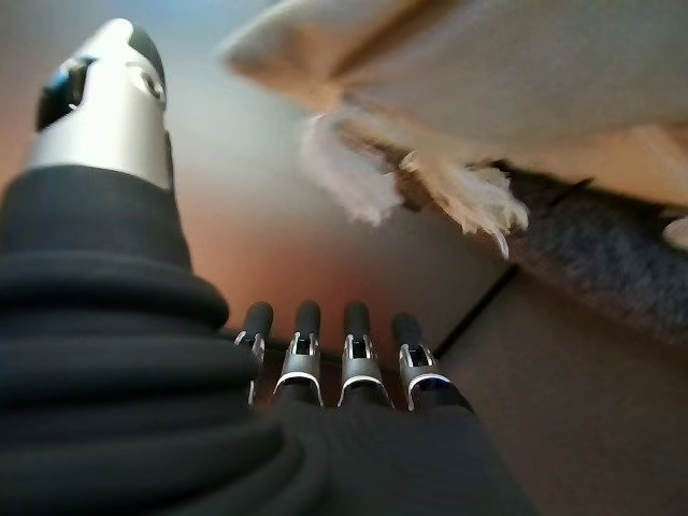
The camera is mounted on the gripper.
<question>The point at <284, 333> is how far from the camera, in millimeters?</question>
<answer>798 millimeters</answer>
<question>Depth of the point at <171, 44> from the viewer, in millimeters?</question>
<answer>535 millimeters</answer>
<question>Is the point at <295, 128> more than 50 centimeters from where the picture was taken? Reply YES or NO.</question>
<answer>YES</answer>
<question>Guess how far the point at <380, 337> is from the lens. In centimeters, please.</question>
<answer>86.2 centimeters</answer>
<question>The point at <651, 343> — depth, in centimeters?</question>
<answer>57.4 centimeters</answer>
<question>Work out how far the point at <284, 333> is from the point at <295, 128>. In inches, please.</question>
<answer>18.5 inches</answer>
